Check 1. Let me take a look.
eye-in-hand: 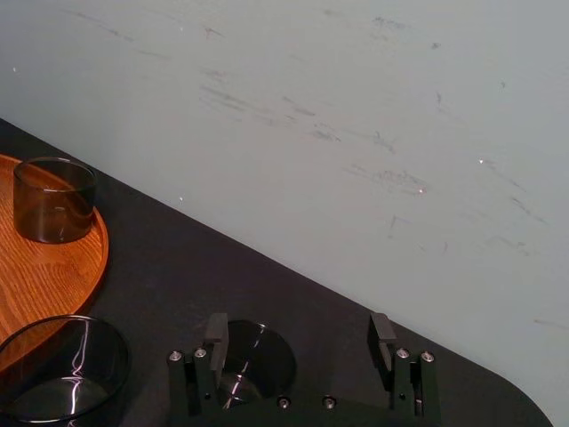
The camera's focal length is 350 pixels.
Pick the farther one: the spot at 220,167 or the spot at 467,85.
The spot at 220,167.
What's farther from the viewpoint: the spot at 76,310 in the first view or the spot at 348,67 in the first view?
The spot at 348,67 in the first view.
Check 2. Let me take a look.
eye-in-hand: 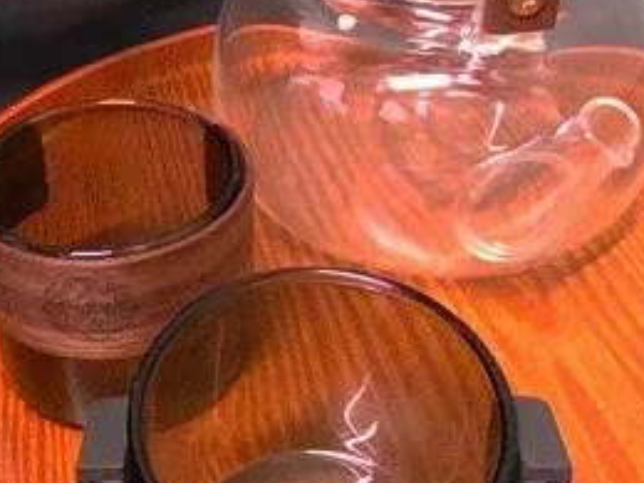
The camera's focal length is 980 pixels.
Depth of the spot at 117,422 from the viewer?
17.3 centimeters.
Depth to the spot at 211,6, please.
45.4 centimeters.
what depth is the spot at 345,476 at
20.9 centimeters.
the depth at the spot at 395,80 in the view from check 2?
26.3 centimeters.
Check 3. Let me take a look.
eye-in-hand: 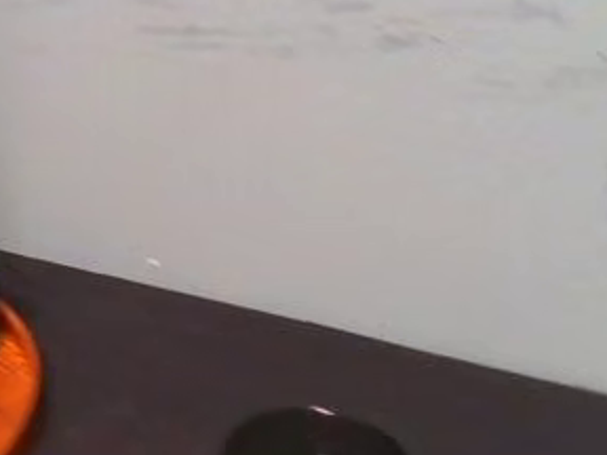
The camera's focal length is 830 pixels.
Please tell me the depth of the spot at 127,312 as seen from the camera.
50.2 centimeters.
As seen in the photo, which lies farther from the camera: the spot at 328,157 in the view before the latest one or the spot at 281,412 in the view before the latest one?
The spot at 328,157 in the view before the latest one.
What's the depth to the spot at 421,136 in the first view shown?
35.0 centimeters.
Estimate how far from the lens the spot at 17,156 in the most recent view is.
56.6 centimeters.
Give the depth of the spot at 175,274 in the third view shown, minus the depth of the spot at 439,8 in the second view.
28.2 centimeters.
